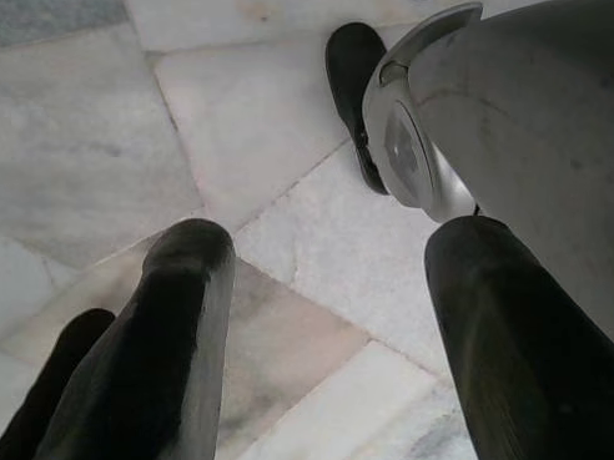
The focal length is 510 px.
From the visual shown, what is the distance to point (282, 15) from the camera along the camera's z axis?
557 millimetres

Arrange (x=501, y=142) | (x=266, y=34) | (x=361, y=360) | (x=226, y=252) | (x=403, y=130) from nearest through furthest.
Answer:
(x=226, y=252) < (x=501, y=142) < (x=403, y=130) < (x=266, y=34) < (x=361, y=360)

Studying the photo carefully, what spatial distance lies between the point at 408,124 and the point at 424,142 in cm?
1.7

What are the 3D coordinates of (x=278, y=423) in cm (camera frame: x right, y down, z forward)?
(-4.0, 27.7, 72.2)

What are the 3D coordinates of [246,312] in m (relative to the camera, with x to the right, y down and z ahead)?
(-0.081, 0.110, 0.668)

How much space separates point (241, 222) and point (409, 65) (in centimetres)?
41.3

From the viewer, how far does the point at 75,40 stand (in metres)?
0.57

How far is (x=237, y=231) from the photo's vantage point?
2.076 ft

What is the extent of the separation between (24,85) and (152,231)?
23.2 centimetres

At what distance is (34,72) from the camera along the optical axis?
1.916 feet

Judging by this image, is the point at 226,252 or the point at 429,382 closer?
the point at 226,252

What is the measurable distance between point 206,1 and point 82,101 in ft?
0.62

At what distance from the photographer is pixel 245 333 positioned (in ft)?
2.23

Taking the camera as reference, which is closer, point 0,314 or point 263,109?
point 263,109

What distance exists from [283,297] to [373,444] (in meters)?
0.26

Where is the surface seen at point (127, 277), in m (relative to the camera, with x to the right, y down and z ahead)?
(-0.238, 0.064, 0.662)

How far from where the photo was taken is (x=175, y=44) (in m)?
0.57

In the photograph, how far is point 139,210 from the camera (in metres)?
0.63

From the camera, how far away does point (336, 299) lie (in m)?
0.65

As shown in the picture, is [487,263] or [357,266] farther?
[357,266]

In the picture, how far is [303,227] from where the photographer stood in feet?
2.05

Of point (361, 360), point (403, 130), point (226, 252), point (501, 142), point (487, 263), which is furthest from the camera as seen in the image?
point (361, 360)

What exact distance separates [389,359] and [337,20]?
0.43 metres
